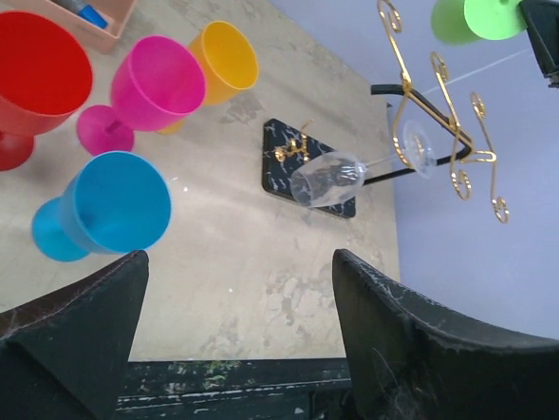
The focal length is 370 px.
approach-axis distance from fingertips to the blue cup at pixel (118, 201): 16.0 centimetres
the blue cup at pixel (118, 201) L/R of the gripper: left
